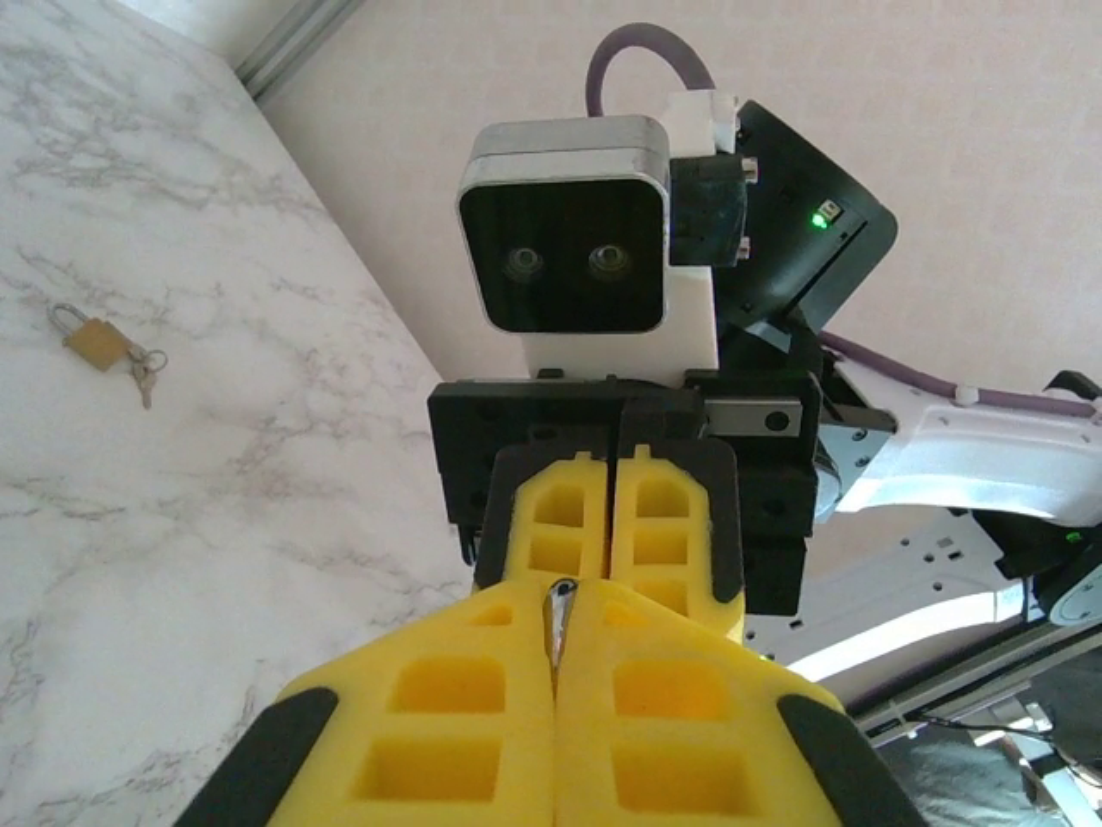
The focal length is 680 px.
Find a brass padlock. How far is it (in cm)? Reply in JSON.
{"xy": [93, 340], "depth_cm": 37.0}
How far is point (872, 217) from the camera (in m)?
0.217
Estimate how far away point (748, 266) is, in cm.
21.7
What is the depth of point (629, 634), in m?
0.076
